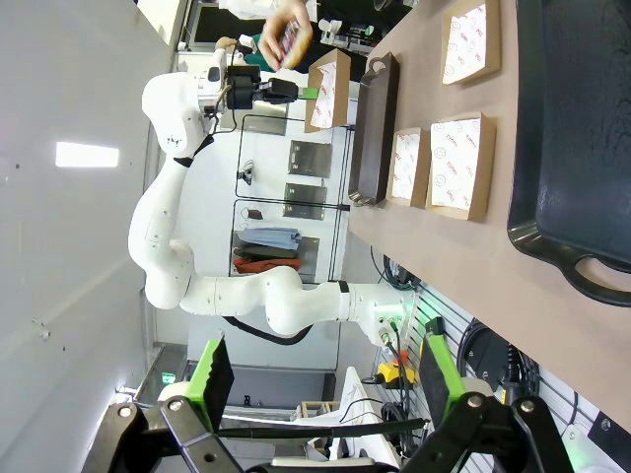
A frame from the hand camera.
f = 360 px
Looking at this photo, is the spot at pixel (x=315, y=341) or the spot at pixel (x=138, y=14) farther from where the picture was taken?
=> The spot at pixel (x=315, y=341).
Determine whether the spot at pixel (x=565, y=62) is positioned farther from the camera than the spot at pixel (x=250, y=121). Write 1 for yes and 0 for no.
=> 0
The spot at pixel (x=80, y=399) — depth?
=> 2.21 metres.
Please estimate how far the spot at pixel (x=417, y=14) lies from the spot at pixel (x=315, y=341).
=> 4.12 metres.
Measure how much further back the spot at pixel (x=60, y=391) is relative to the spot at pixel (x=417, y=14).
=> 1.28 metres.
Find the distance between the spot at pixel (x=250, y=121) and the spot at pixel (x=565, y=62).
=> 4.18 metres.
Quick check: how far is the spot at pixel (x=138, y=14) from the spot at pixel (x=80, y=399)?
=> 3.51 metres.
